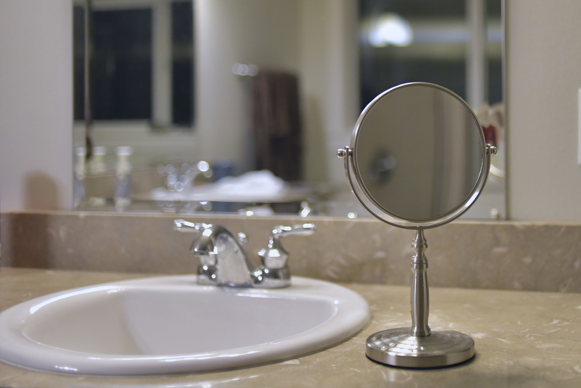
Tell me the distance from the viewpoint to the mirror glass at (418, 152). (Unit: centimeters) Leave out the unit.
92.9
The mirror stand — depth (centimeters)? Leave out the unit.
92.2
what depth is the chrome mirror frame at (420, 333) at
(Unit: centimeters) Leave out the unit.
92.2
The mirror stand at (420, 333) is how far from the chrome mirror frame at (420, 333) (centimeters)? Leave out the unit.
0.1
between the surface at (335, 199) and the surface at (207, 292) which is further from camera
surface at (335, 199)
